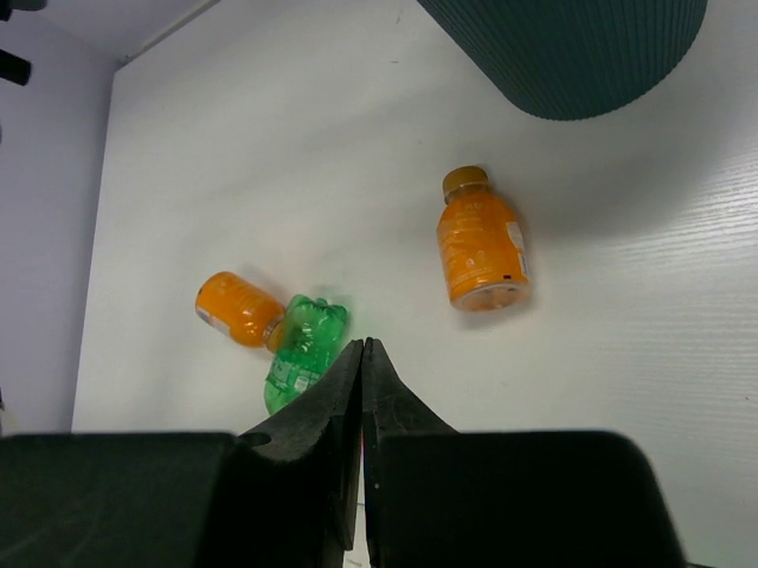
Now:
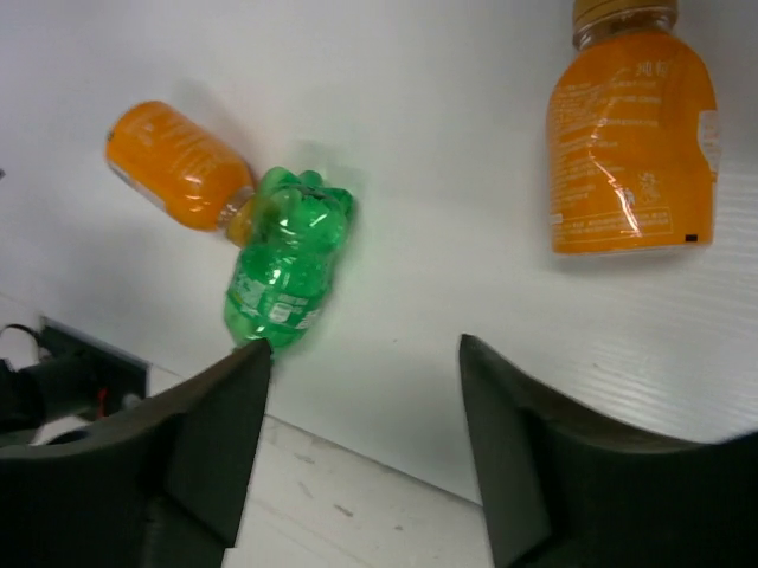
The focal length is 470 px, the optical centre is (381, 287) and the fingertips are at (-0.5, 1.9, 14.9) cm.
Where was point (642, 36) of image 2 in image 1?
[469, 194]
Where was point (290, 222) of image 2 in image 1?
[307, 323]
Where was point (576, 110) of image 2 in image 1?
[445, 230]
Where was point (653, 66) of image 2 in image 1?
[472, 205]
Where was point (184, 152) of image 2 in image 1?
[242, 295]
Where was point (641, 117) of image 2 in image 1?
[472, 227]
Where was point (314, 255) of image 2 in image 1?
[322, 342]
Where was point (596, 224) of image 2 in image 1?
[459, 278]
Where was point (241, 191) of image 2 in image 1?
[276, 317]
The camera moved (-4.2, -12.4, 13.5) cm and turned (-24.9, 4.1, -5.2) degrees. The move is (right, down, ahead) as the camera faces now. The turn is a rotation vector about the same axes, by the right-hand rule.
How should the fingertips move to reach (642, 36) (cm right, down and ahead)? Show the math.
Match in image 1: (469, 194)
Lens distortion: small
Without the rotation = (469, 194) rotated by (24.9, -4.1, 5.2) degrees = (469, -43)
Shift in x = 469 - 642 = -173 px
Pixels from centre = 469 - 381 = 88 px
Depth = (focal length * move right - pixels from centre * move ahead) / shift = (470 * (-4.2) - 88 * 13.5) / (-173) = (-1974 - 1188) / (-173) = -3162 / (-173) = 18.3 cm
Right of the camera ≈ 10.3 cm
Down from the camera ≈ -10.0 cm
From the fingertips = (right, down, depth) - fingertips = (10.3, -10.0, 18.3) - (-0.5, 1.9, 14.9) = (10.8, -11.9, 3.4) cm
Between the fingers? no
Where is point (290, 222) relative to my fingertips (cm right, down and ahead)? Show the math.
Match in image 1: (307, 323)
Lens distortion: small
Without the rotation = (307, 323) rotated by (24.9, -4.1, 5.2) degrees = (272, 101)
Shift in y = 101 - 222 = -121 px
Pixels from centre = 101 - 287 = -186 px
Depth = (focal length * move down - pixels from centre * move ahead) / shift = (470 * (-12.4) - (-186) * 13.5) / (-121) = (-5828 - (-2511)) / (-121) = -3317 / (-121) = 27.4 cm
Right of the camera = (x - centre x) * depth / focal length = (290 - 381) * 27.4 / 470 = -5.3 cm
Down from the camera = (y - centre y) * depth / focal length = (222 - 287) * 27.4 / 470 = -3.8 cm
From the fingertips = (right, down, depth) - fingertips = (-5.3, -3.8, 27.4) - (-0.5, 1.9, 14.9) = (-4.8, -5.7, 12.5) cm
Between the fingers? no
